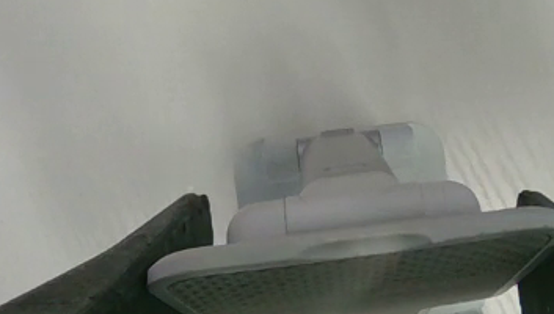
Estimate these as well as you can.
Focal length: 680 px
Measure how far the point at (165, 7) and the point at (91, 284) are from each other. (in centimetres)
17.8 cm
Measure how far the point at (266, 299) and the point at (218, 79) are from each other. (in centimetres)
15.7 cm
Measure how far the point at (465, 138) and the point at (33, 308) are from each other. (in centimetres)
19.3 cm
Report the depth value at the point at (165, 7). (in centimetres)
26.1 cm
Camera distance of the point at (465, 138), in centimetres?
25.3 cm
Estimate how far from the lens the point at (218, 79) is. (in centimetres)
25.9 cm
